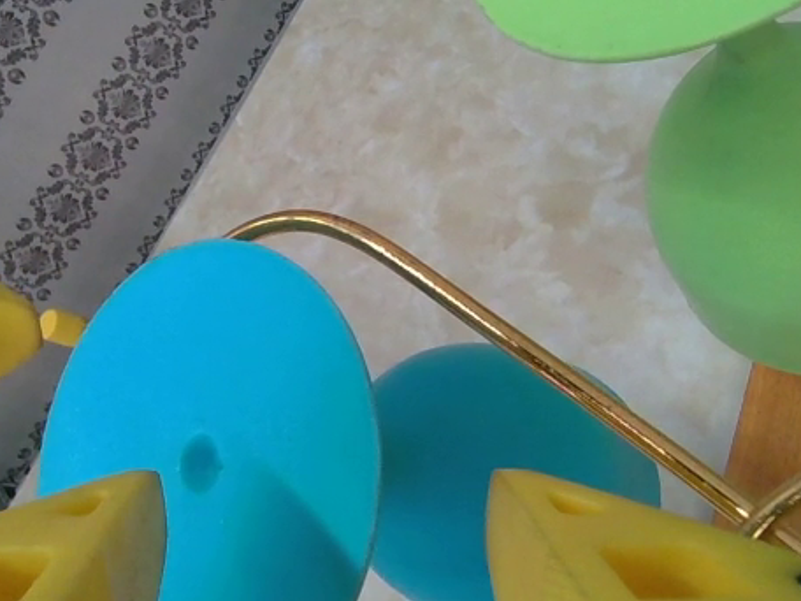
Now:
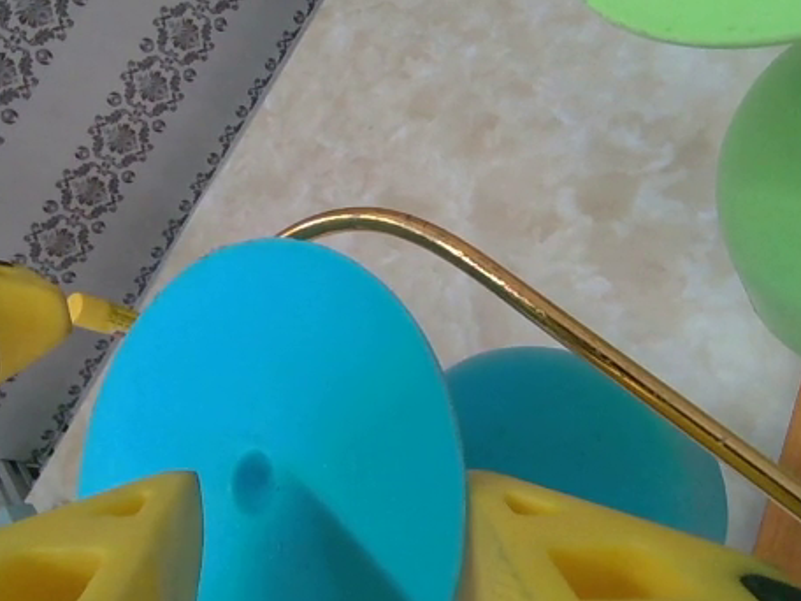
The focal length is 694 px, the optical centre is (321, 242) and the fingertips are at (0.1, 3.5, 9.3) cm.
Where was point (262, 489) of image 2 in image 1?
[208, 469]
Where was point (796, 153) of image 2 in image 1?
[704, 158]
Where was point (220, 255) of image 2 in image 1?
[169, 256]
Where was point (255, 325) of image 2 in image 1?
[197, 320]
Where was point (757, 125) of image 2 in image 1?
[673, 134]
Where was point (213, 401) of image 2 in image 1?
[159, 390]
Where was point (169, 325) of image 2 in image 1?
[121, 326]
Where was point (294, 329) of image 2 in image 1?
[230, 322]
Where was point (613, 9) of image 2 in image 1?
[515, 29]
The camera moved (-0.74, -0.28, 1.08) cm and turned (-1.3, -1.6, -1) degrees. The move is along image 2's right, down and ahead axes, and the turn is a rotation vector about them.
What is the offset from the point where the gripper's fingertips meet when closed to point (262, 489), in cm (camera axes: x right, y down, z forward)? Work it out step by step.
Same point in image 1: (208, 469)
Lens distortion: small
With the camera's turn undone = (208, 469) rotated by (1.3, 1.6, 1) degrees = (225, 449)
Shift in y = 449 − 489 = -40 px
Pixels from centre = 449 − 242 = 207 px
Depth = (focal length × move down − pixels from centre × move ahead) / shift = (694 × (-0.28) − 207 × 1.08) / (-40) = (-194.32 − 223.56) / (-40) = -417.88 / (-40) = 10.4 cm
Right of the camera = (x − centre x) × depth / focal length = (262 − 321) × 10.4 / 694 = -0.9 cm
Down from the camera = (y − centre y) × depth / focal length = (489 − 242) × 10.4 / 694 = 3.7 cm
From the fingertips = (right, down, depth) − fingertips = (-0.9, 3.7, 10.4) − (0.1, 3.5, 9.3) = (-1.0, 0.2, 1.1) cm
Between the fingers? maybe
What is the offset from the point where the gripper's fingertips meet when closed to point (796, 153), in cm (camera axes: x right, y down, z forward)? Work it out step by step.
Same point in image 1: (704, 158)
Lens distortion: small
With the camera's turn undone = (704, 158) rotated by (1.3, 1.6, 1) degrees = (732, 147)
Shift in x = 732 − 796 = -64 px
Pixels from centre = 732 − 321 = 411 px
Depth = (focal length × move right − pixels from centre × move ahead) / shift = (694 × (-0.74) − 411 × 1.08) / (-64) = (-513.56 − 443.88) / (-64) = -957.44 / (-64) = 15.0 cm
Right of the camera ≈ 10.4 cm
Down from the camera ≈ -2.0 cm
From the fingertips = (right, down, depth) − fingertips = (10.4, -2.0, 15.0) − (0.1, 3.5, 9.3) = (10.3, -5.5, 5.7) cm
Between the fingers? no
